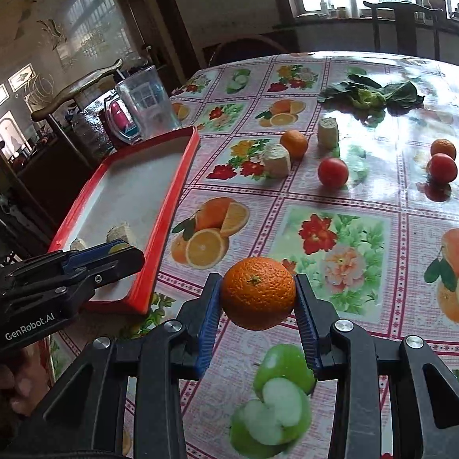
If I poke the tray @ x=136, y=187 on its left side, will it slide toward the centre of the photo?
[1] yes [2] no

[1]

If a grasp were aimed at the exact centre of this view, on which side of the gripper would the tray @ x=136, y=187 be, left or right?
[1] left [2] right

[1]

